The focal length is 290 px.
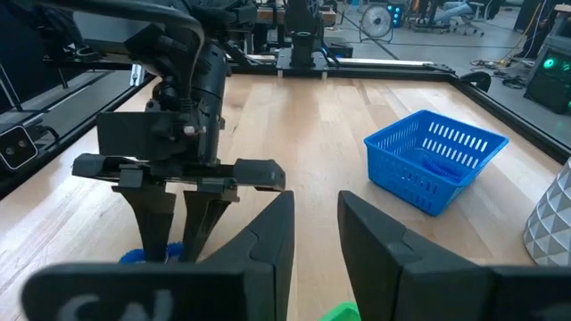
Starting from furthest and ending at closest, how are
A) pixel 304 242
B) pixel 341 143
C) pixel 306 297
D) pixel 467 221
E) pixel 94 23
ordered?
pixel 341 143, pixel 467 221, pixel 304 242, pixel 306 297, pixel 94 23

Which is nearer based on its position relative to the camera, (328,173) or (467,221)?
(467,221)

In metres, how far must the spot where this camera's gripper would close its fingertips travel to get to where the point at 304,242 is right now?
0.19

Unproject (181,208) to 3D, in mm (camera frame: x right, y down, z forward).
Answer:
(-114, 52, 321)

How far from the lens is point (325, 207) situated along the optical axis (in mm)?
332

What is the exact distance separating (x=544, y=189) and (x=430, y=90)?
1.247 feet

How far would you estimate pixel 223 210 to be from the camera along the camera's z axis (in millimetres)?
261

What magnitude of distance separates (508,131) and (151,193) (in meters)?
0.58

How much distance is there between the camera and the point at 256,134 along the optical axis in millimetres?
478

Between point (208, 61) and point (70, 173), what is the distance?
0.27m

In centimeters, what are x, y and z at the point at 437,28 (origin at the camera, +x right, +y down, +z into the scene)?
(195.7, -168.9, 367.2)

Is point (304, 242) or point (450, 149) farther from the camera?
point (450, 149)

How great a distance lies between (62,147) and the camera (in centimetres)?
42.2

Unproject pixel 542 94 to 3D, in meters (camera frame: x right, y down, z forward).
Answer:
(2.305, -0.598, 2.561)

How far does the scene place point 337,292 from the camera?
0.24m

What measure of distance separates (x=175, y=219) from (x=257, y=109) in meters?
0.31

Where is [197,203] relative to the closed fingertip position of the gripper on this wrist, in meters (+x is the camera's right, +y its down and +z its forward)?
(-0.081, 0.016, 0.125)

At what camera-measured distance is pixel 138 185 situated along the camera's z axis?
0.23m

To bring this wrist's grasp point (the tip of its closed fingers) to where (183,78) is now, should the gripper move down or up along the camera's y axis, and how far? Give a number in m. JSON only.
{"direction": "up", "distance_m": 0.079}

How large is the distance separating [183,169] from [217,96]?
7.3 cm

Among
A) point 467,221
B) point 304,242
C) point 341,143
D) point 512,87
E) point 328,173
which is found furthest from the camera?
point 512,87

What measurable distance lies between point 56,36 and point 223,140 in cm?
63.9

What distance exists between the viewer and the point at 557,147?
1.394 feet

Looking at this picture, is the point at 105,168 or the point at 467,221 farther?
the point at 467,221

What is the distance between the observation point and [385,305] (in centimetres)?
6.8

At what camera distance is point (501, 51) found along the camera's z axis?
306.9 cm

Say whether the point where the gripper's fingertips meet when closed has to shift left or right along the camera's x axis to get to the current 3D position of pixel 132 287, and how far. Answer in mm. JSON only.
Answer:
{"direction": "left", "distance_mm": 28}
